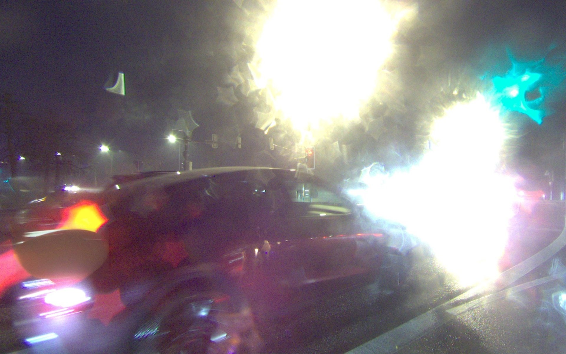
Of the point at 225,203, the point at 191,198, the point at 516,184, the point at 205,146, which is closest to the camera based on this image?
the point at 191,198

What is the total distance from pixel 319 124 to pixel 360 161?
3317 cm

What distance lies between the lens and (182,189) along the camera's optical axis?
2204 millimetres

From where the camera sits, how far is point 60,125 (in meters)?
32.6

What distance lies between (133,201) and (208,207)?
1689mm

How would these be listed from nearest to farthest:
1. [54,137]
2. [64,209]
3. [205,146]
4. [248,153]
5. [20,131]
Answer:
[64,209] < [20,131] < [54,137] < [248,153] < [205,146]

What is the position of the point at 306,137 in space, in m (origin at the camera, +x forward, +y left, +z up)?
(17.40, -1.30, 2.37)

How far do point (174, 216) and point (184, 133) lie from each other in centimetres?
2444

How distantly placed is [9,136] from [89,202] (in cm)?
3152

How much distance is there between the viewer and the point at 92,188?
2.18 m

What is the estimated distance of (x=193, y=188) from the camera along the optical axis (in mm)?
2382

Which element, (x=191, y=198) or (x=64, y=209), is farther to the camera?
(x=191, y=198)

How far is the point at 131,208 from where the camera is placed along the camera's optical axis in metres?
2.18

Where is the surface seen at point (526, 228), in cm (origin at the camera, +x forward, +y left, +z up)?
(926, -771, -150)

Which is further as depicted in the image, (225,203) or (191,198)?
(225,203)

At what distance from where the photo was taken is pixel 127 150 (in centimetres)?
7697

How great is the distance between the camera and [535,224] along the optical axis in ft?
32.6

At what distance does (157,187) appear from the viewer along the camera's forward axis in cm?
228

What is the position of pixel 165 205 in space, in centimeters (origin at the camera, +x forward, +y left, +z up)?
(221, 91, -19)

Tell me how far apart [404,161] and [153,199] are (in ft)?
152

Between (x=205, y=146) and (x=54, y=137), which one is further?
(x=205, y=146)

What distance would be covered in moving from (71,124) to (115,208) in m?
37.7

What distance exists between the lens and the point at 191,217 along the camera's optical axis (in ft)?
12.5
